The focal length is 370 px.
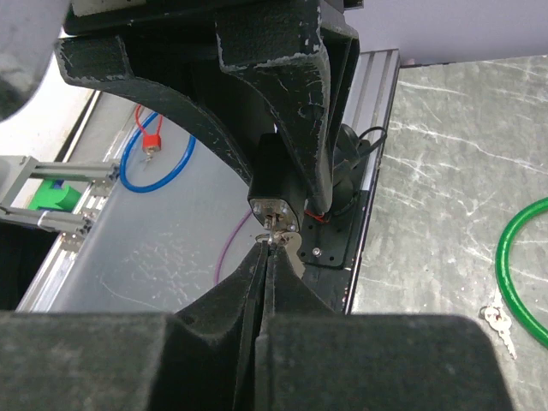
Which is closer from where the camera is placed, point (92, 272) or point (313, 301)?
point (313, 301)

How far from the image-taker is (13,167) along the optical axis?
850 mm

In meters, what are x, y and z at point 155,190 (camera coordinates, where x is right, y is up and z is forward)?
(-0.217, 0.027, 0.685)

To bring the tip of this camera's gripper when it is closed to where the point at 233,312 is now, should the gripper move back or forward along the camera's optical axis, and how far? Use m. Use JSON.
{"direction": "back", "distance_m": 0.071}

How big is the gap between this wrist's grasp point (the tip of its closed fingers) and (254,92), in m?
0.067

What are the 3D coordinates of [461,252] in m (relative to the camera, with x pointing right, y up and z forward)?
(0.217, -0.054, 0.423)

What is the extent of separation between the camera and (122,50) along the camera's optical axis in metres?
0.087

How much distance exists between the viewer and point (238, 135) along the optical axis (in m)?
0.143

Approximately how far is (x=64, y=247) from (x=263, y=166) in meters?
0.696

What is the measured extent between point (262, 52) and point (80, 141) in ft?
8.864

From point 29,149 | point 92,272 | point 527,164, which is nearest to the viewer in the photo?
point 527,164

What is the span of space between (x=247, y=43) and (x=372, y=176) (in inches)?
18.25

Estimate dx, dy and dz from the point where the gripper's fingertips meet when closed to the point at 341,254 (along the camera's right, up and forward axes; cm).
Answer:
(8.8, -4.5, 32.3)

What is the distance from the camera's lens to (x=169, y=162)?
2.312 feet

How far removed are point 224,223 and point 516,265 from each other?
1.274 ft

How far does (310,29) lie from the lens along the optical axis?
73mm

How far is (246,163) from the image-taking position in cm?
15.3

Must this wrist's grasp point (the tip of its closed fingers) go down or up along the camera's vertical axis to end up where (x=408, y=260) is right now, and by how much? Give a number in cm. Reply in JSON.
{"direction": "down", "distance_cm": 4.8}

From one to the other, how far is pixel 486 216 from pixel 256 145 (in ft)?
1.240

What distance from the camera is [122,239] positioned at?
0.655m

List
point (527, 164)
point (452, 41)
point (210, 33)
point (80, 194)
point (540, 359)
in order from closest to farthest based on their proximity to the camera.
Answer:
point (210, 33)
point (540, 359)
point (527, 164)
point (452, 41)
point (80, 194)

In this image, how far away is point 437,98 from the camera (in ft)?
1.786

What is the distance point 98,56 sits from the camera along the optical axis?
0.089 meters

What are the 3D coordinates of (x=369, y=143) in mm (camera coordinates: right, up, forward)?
(140, 91, 540)

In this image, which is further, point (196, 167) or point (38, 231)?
point (38, 231)

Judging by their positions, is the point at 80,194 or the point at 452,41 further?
the point at 80,194
